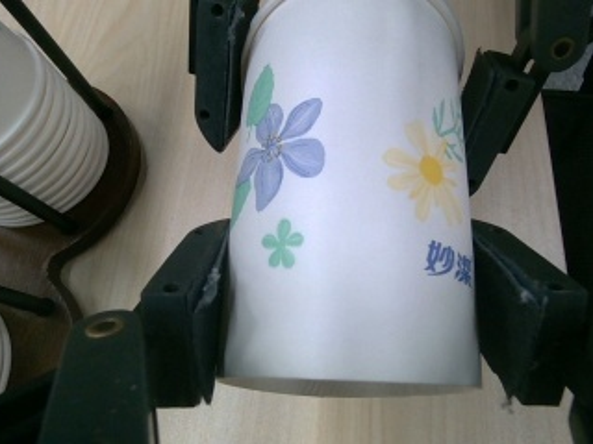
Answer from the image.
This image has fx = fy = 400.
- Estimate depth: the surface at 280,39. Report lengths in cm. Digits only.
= 7.9
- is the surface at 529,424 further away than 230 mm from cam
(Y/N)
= N
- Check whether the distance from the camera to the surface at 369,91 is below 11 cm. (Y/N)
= Y
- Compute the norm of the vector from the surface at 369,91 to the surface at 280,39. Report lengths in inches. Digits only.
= 0.9
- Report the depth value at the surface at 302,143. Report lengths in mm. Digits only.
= 68
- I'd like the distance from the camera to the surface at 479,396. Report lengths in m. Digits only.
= 0.164
